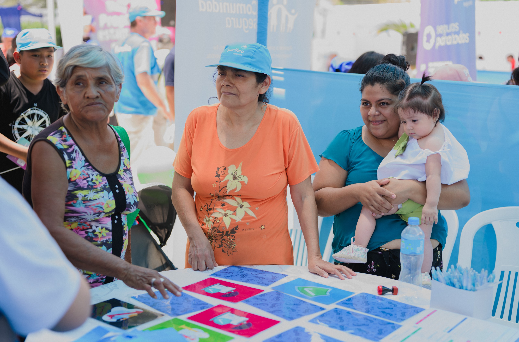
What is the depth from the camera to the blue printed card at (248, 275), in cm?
197.9
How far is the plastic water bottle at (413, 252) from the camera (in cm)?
193.5
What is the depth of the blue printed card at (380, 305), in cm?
164.7
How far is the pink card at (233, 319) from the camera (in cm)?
150.0
